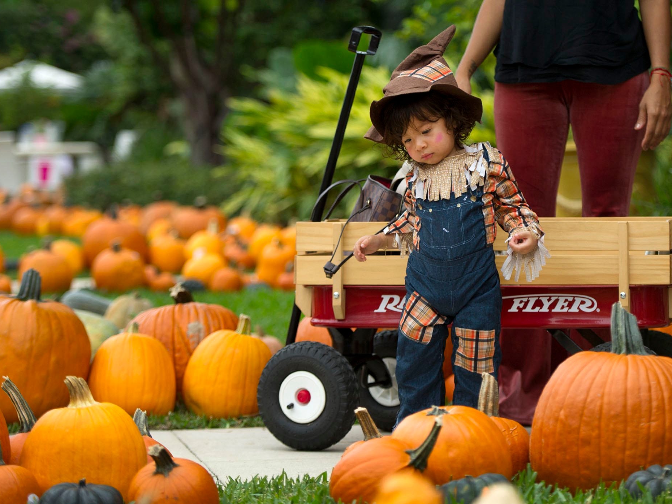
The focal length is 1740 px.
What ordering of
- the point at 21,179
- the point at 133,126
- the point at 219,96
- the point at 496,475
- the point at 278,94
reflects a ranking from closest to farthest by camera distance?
1. the point at 496,475
2. the point at 278,94
3. the point at 219,96
4. the point at 21,179
5. the point at 133,126

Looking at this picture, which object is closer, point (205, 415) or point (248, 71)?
point (205, 415)

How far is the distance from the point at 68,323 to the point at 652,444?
301 centimetres

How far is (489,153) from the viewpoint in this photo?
5.60 meters

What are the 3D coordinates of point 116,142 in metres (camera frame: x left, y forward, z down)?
(6.01, 47.76, -2.99)

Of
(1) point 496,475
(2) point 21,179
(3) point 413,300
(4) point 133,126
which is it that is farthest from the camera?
(4) point 133,126

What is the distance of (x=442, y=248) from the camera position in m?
5.53

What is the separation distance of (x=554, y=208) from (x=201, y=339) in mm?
1893

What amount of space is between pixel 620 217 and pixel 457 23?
8361 millimetres

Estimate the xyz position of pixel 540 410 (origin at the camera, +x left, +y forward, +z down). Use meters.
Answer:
(-0.59, 5.05, 0.46)

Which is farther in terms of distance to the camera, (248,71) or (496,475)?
(248,71)

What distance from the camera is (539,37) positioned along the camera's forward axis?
6585 mm

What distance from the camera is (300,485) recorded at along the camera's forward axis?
502cm

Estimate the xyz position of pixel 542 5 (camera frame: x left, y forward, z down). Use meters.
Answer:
(-0.78, 6.60, -0.93)

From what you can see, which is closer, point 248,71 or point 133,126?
point 248,71

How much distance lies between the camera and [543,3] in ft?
21.7

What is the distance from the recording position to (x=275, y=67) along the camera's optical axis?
81.9 ft

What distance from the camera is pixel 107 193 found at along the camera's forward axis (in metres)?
25.9

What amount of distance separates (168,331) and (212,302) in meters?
4.68

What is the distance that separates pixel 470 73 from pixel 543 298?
136 centimetres

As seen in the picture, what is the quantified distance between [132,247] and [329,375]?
10620 mm

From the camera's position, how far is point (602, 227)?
227 inches

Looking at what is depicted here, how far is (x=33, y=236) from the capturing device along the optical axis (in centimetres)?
2437
